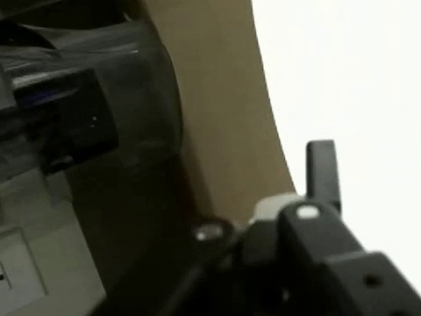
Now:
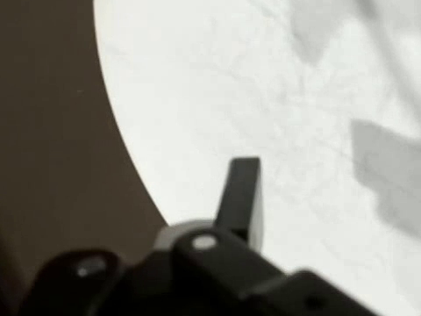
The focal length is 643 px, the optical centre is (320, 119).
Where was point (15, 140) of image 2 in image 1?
[206, 68]
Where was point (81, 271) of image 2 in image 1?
on the gripper
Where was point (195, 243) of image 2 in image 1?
on the gripper
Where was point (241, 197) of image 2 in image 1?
on the gripper
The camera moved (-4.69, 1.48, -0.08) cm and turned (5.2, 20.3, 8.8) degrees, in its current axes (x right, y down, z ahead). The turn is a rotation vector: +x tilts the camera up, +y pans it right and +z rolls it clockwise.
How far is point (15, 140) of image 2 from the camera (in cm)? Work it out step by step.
Match in image 1: (206, 68)
Lens distortion: small
With the camera's turn undone = (206, 68) rotated by (-5.2, -20.3, -8.8) degrees = (-58, 164)
Shift in x = -58 - 15 = -73 px
Pixels from centre = -58 - 320 = -378 px
Depth = (focal length × move right - pixels from centre × move ahead) / shift = (643 × (-4.69) - (-378) × (-0.08)) / (-73) = (-3015.67 - 30.24) / (-73) = -3045.91 / (-73) = 41.7 cm
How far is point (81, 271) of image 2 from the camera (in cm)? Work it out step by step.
Match in image 1: it moves with the camera, so can't triangulate
Depth ≈ 10.4 cm
